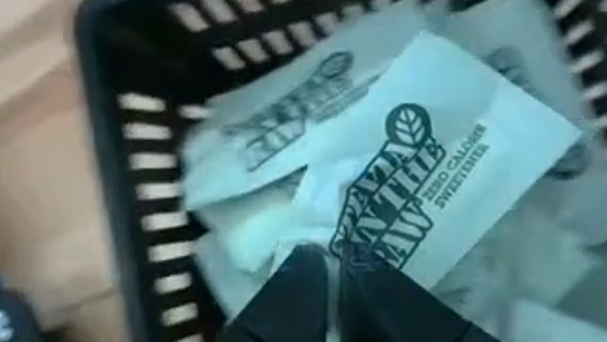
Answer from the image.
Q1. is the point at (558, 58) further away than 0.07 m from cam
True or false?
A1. true

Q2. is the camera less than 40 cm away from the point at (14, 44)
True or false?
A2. true

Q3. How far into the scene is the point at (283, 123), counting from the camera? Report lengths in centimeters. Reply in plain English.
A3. Relative to the camera, the point at (283, 123) sits at a depth of 14.2 cm.

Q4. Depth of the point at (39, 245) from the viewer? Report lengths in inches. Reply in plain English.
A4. Looking through the camera, the point at (39, 245) is about 7.5 in away.

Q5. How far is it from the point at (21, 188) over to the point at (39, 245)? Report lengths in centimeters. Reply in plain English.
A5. The point at (21, 188) and the point at (39, 245) are 2.0 cm apart.

